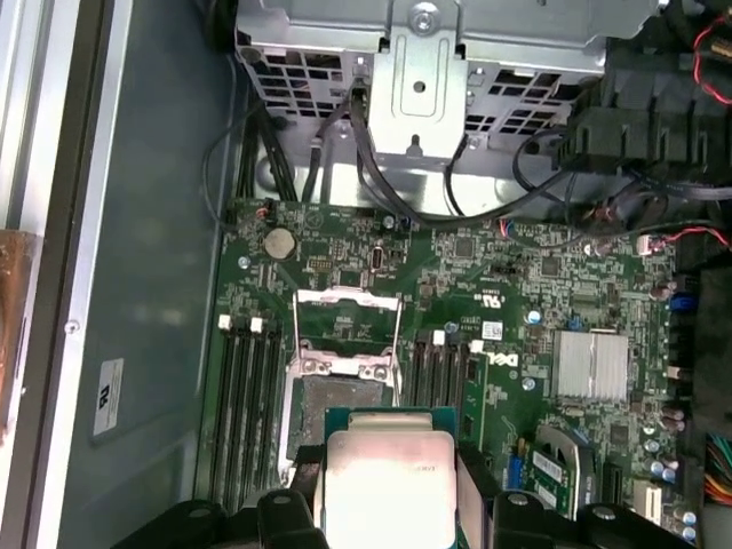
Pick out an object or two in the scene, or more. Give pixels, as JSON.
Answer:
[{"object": "raised cpu cover", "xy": [347, 297]}]

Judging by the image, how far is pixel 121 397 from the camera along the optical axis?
0.652 ft

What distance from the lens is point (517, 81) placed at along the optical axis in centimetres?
24.8

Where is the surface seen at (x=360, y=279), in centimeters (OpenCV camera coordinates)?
(-0.2, 0.0, 30.3)

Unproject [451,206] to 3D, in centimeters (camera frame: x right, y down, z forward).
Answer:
(6.1, -5.1, 31.9)

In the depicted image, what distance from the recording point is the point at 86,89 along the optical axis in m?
0.158

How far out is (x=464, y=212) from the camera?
31.8 cm

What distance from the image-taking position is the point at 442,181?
0.322 metres

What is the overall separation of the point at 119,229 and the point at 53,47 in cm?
26.5

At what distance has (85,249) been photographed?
0.507 ft

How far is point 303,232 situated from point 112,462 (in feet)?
0.561

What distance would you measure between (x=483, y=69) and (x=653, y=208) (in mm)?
155

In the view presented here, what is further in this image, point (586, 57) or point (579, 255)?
point (579, 255)

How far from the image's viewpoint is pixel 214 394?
0.297 meters

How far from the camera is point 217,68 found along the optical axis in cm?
27.5

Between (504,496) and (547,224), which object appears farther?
(547,224)

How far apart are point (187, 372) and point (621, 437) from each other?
0.278 meters

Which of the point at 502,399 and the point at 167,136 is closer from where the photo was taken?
the point at 167,136
